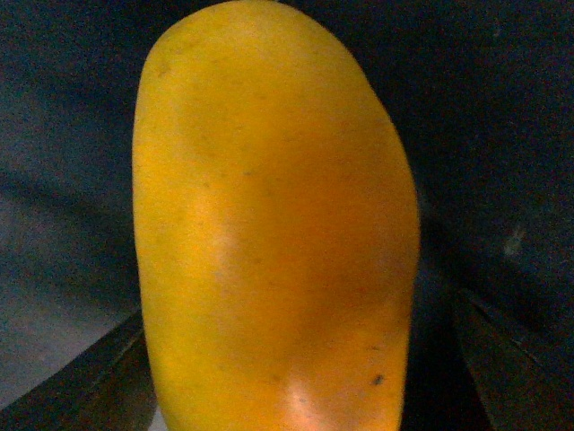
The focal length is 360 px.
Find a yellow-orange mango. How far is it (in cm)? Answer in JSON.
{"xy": [273, 233], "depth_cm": 5.9}
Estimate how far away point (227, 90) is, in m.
0.060
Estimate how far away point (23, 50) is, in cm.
9.4
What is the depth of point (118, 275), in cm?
10.5
